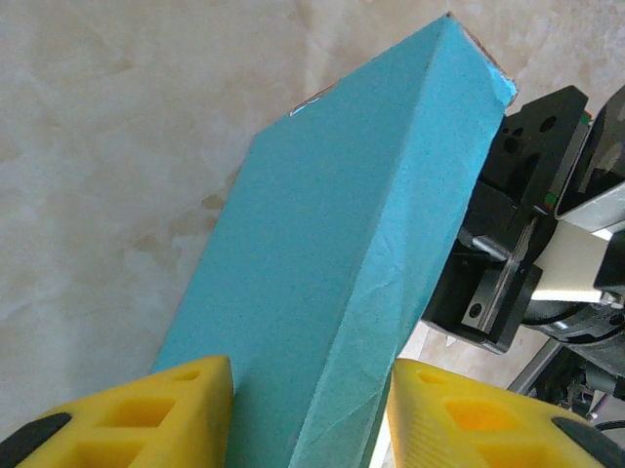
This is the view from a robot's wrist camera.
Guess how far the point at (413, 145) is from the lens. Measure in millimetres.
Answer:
80 mm
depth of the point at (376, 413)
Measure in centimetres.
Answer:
7.9 cm
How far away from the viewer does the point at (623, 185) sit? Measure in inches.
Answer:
3.4 in
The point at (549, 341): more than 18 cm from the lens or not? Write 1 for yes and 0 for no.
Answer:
1
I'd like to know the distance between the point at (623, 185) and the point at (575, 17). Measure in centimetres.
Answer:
41.3 cm
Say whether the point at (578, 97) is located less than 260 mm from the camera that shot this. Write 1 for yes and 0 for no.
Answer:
1
